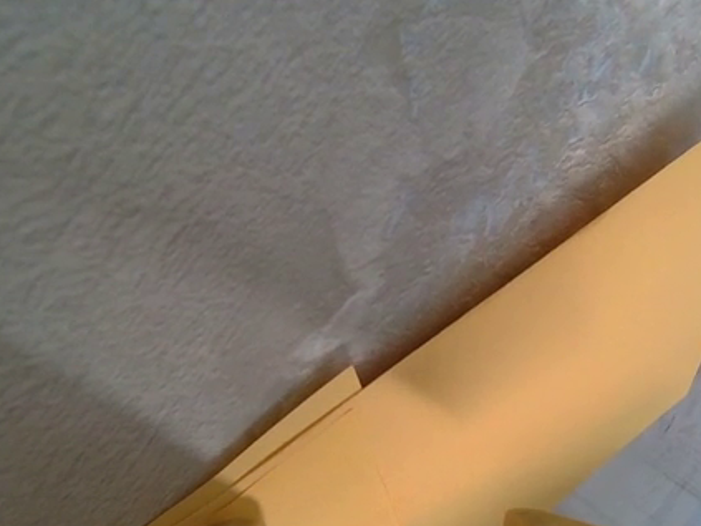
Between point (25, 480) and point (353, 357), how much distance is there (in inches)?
1.70

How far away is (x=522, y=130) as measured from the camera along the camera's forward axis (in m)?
0.093

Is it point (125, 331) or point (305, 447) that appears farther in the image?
point (305, 447)

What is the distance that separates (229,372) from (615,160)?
0.082 meters

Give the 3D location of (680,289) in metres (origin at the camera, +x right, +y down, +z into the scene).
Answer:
(0.084, 0.007, 0.161)

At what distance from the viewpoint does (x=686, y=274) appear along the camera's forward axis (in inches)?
6.23

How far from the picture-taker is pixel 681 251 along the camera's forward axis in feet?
0.491

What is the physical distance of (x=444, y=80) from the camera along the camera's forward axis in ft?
0.252

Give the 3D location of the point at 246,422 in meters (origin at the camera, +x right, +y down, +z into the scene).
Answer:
(-0.013, 0.020, 0.081)

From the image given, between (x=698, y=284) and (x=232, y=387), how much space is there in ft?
0.462

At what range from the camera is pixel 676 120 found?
0.128 m

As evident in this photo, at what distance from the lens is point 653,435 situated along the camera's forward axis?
0.867 feet

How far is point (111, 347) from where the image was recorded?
2.45 inches

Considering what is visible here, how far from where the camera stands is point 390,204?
0.080 m

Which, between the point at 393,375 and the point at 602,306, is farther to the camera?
the point at 602,306

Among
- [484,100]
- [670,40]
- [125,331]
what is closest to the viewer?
[125,331]

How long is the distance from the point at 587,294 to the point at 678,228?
0.032m

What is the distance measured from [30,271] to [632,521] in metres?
0.366

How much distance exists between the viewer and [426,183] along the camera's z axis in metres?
0.083

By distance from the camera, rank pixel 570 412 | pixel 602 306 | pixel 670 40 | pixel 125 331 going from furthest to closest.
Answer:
1. pixel 570 412
2. pixel 602 306
3. pixel 670 40
4. pixel 125 331

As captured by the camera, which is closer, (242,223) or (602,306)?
(242,223)

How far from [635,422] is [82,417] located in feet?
0.589

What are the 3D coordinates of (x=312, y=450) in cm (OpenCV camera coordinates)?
(-0.5, 2.7, 9.1)
